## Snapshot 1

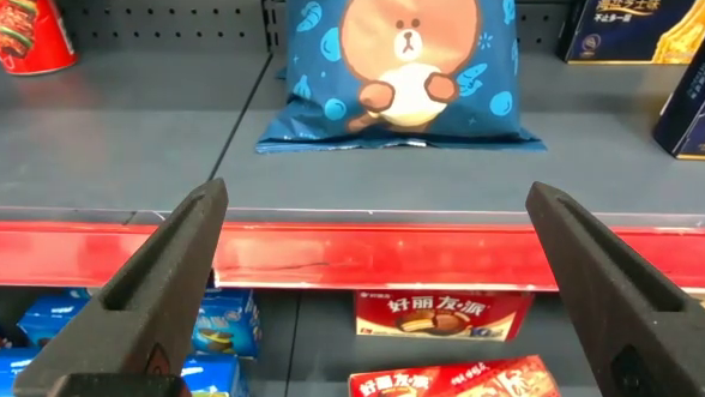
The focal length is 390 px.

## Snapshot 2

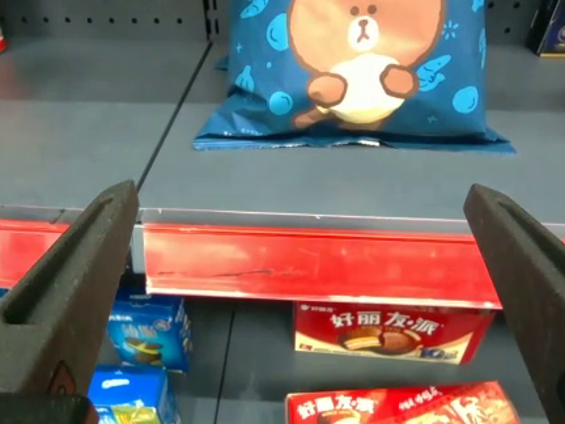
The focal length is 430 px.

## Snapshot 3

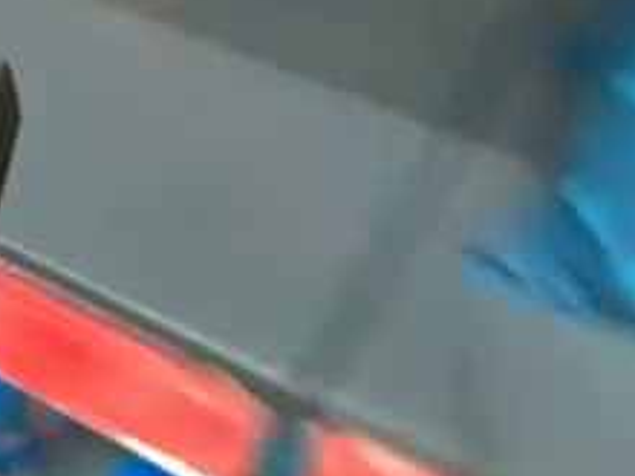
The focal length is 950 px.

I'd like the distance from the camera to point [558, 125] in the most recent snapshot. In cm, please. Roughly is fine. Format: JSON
{"answer_cm": 38}
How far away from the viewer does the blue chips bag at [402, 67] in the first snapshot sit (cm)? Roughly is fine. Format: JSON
{"answer_cm": 25}
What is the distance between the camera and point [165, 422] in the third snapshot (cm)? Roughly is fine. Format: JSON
{"answer_cm": 33}
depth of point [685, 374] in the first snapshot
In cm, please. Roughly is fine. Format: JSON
{"answer_cm": 6}
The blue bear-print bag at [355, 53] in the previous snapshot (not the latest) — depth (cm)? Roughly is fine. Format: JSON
{"answer_cm": 24}
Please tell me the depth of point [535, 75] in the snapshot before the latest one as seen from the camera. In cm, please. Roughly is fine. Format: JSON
{"answer_cm": 39}
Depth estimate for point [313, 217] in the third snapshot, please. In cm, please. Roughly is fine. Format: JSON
{"answer_cm": 35}
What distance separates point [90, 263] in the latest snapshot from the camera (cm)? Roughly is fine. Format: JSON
{"answer_cm": 33}
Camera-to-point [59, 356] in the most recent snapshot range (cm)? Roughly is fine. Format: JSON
{"answer_cm": 33}
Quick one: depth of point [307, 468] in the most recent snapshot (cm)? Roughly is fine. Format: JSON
{"answer_cm": 31}
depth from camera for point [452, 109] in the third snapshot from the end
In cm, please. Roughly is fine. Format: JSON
{"answer_cm": 27}
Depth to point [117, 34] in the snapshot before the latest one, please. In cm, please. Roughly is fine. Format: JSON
{"answer_cm": 45}
